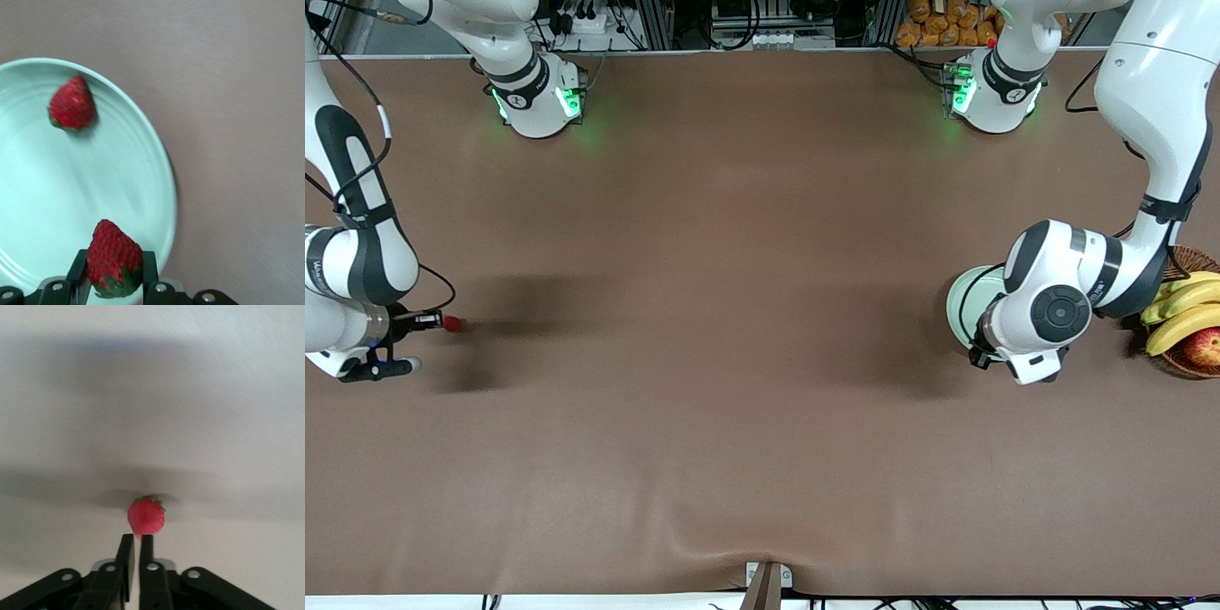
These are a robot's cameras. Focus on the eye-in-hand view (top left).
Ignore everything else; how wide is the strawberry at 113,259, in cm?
2.9 cm
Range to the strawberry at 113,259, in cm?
13.6 cm
